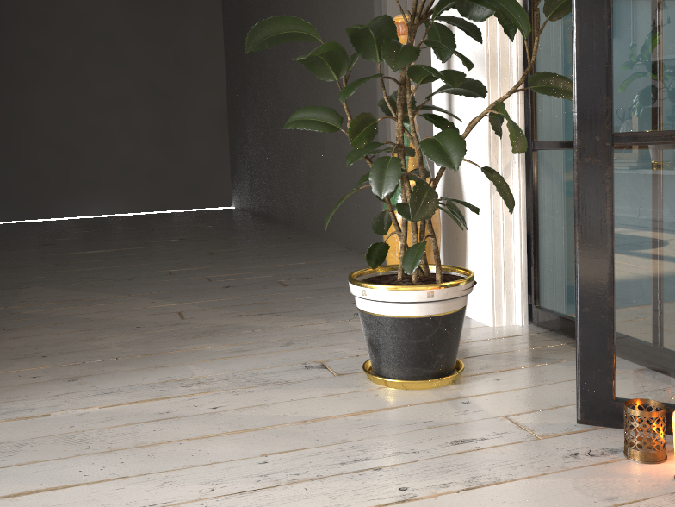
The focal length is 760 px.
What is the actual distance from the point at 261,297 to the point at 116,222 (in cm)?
414

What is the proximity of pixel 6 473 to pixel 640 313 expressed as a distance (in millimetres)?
1422

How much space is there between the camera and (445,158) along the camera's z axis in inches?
74.0

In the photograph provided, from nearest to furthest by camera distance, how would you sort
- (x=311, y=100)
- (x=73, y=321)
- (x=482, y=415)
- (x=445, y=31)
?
(x=482, y=415) → (x=445, y=31) → (x=73, y=321) → (x=311, y=100)

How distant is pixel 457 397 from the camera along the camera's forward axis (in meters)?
2.04

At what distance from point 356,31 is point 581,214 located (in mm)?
781

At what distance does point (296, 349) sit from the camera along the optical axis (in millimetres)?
2541

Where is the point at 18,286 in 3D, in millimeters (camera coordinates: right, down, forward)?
(-1655, 172, 3915)

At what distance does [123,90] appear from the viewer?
7946 millimetres

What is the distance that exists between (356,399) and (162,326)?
3.79 ft

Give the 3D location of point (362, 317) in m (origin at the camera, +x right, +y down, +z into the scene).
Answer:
(0.07, 0.18, 2.15)

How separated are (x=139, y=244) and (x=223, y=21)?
362 cm

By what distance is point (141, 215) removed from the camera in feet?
25.5

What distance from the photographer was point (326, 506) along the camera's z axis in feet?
4.79

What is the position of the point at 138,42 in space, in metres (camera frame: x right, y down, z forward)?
(-2.12, -2.24, 7.93)

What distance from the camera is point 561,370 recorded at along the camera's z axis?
2.24 metres

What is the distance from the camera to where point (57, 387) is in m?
2.23

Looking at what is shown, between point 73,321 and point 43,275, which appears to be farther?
point 43,275

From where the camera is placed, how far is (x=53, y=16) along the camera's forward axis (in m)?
7.63

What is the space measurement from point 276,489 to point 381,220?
3.40ft

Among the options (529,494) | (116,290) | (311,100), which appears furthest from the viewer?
(311,100)

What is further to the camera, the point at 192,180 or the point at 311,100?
the point at 192,180

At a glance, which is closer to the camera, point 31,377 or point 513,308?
point 31,377
